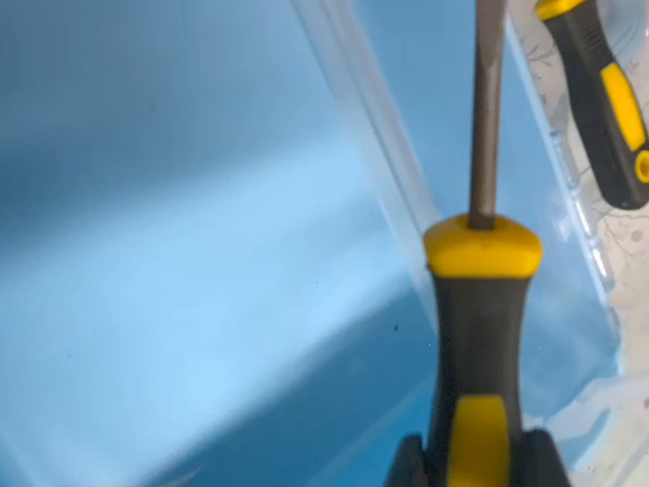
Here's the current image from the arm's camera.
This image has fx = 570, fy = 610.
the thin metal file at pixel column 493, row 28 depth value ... 7.3 cm.
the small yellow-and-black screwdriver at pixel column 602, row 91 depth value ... 13.0 cm.
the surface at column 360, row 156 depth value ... 19.9 cm.
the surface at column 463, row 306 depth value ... 8.2 cm.
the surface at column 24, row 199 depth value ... 17.1 cm.
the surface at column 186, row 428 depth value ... 19.3 cm.
